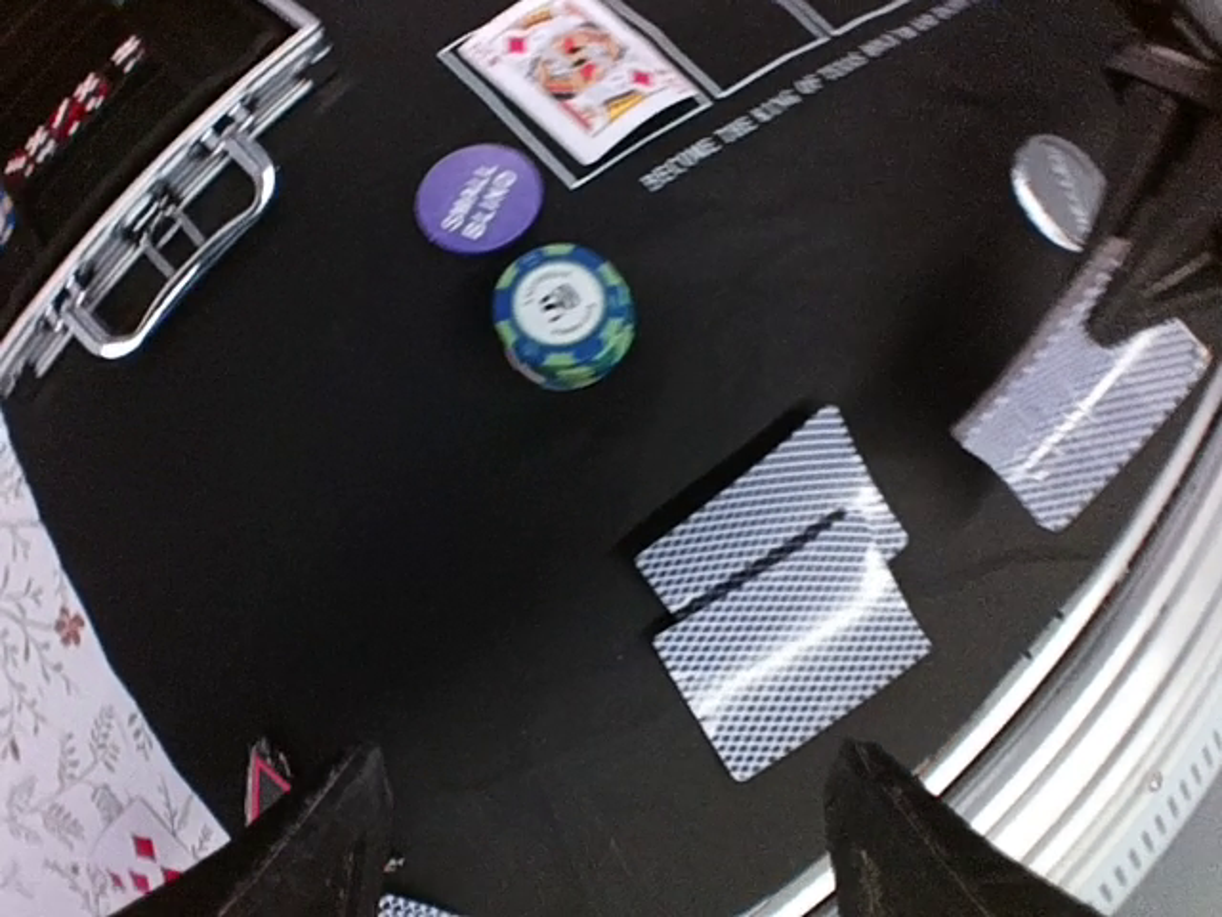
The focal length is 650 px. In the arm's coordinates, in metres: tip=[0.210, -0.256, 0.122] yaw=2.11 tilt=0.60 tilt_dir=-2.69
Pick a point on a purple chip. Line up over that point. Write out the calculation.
Purple chip: at (482, 195)
Spot straight below the gripper: (587, 659)
Offset right in the image: about -0.040 m
Offset up in the image: about 0.165 m
Image right, in the arm's axes = (cos(yaw), sin(yaw)) = (cos(2.11), sin(2.11)) = (-0.513, 0.858)
Image up, in the arm's axes = (-sin(yaw), cos(yaw)) = (-0.858, -0.513)
Move = offset right * image right + offset up * image up = -0.040 * (-0.513, 0.858) + 0.165 * (-0.858, -0.513) = (-0.121, -0.119) m
New position = tip + move = (0.210, -0.256) + (-0.121, -0.119) = (0.089, -0.375) m
Length of the move = sqrt((-0.121)^2 + (-0.119)^2) = 0.170 m
Lined up already (within 0.02 m)? 0.170 >= 0.02, so no
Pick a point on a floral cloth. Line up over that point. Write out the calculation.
Floral cloth: at (104, 822)
Spot straight below the gripper: (587, 659)
Offset right in the image: about -0.208 m
Offset up in the image: about -0.091 m
Image right, in the arm's axes = (cos(yaw), sin(yaw)) = (cos(2.11), sin(2.11)) = (-0.513, 0.858)
Image up, in the arm's axes = (-sin(yaw), cos(yaw)) = (-0.858, -0.513)
Move = offset right * image right + offset up * image up = -0.208 * (-0.513, 0.858) + (-0.091) * (-0.858, -0.513) = (0.185, -0.132) m
New position = tip + move = (0.210, -0.256) + (0.185, -0.132) = (0.395, -0.388) m
Length of the move = sqrt(0.185^2 + (-0.132)^2) = 0.227 m
Lined up already (within 0.02 m)? 0.227 >= 0.02, so no
